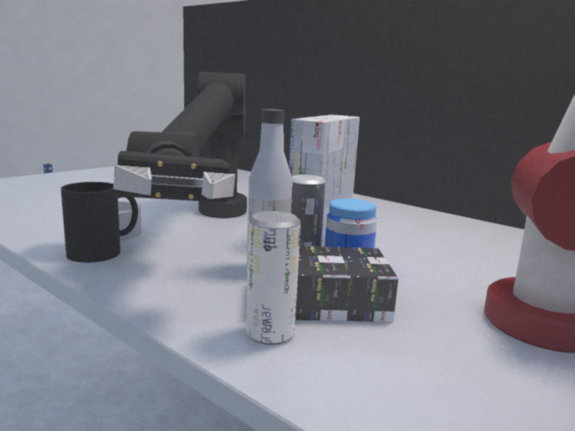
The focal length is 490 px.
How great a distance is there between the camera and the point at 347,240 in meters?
0.676

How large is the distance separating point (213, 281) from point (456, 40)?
0.728m

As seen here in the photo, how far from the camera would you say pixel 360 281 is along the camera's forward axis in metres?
0.557

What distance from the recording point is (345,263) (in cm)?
59.4

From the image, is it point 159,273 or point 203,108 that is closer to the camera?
point 159,273

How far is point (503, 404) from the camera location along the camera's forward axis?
432 mm

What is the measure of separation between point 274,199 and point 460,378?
31.2 centimetres

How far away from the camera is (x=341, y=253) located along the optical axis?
62.6cm

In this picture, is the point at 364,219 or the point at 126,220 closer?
the point at 364,219

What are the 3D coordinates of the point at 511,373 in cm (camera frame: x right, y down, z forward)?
(22.1, 15.6, 48.0)

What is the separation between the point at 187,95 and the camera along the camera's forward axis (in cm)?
159.9

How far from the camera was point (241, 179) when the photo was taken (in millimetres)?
1345

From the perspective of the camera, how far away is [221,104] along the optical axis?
32.11 inches

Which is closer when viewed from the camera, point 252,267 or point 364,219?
point 252,267

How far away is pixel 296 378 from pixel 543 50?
2.624ft

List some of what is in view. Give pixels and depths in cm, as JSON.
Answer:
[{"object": "box", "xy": [345, 285], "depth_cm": 55.8}, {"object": "can", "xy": [272, 276], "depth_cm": 48.7}, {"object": "mug", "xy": [93, 221], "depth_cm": 69.6}]

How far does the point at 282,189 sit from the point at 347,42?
0.671m

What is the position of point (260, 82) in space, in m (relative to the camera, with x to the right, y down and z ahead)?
(-0.077, -0.377, 1.381)
